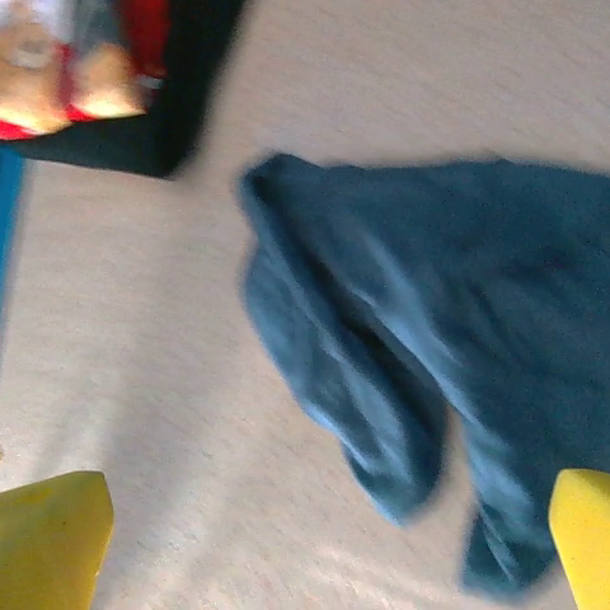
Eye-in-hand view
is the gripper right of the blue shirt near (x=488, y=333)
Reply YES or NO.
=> NO
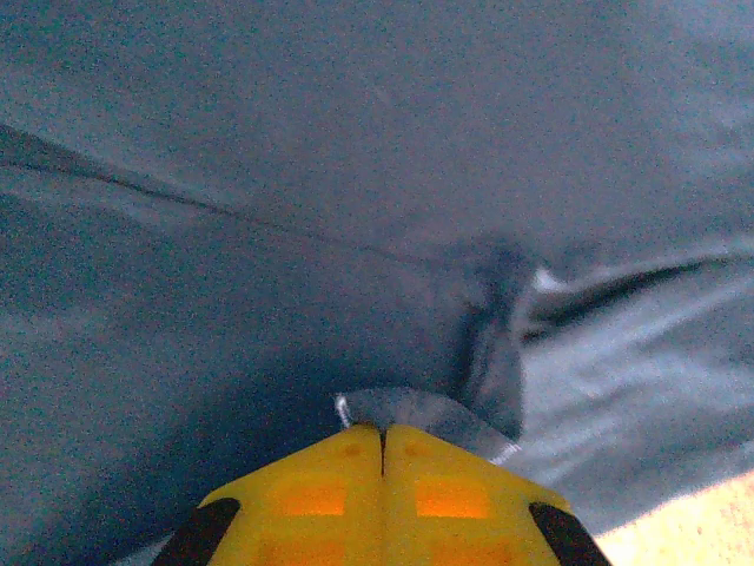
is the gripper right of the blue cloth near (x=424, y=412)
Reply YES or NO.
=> NO
